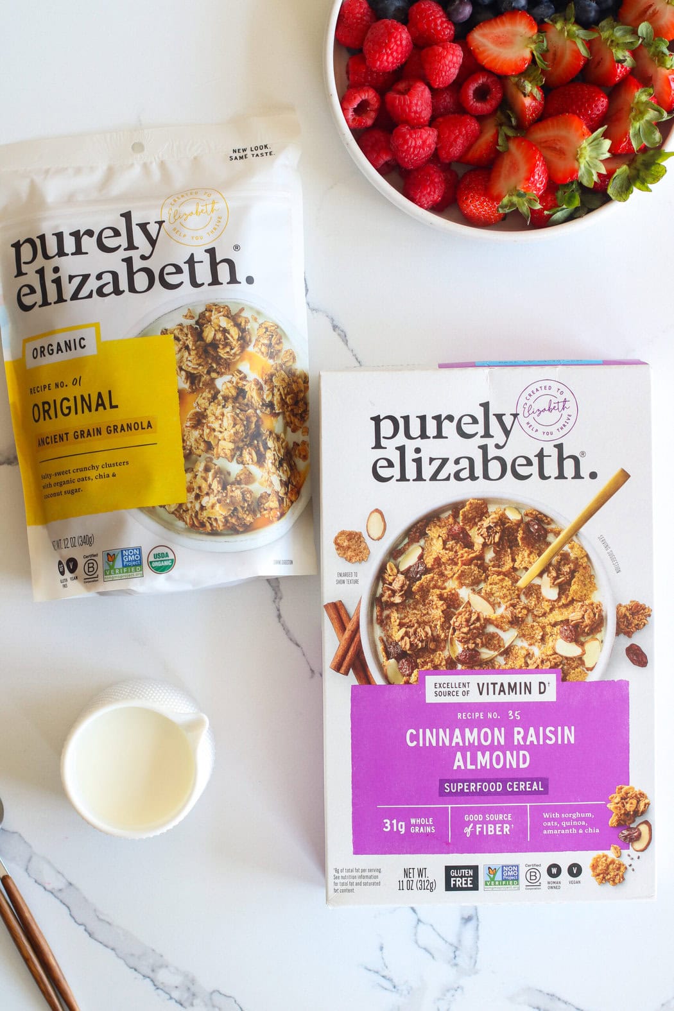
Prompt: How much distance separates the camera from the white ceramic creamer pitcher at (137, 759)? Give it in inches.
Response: 21.3 in or so.

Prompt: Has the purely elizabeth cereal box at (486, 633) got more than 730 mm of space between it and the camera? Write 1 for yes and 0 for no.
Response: 0

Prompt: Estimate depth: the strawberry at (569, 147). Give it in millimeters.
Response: Somewhere near 512 mm.

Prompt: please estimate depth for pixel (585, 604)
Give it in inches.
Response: Depth: 20.6 in.

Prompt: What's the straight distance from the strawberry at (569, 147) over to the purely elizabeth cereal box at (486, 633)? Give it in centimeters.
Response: approx 24.4 cm

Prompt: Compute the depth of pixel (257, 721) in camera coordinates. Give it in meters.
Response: I'd say 0.564 m.

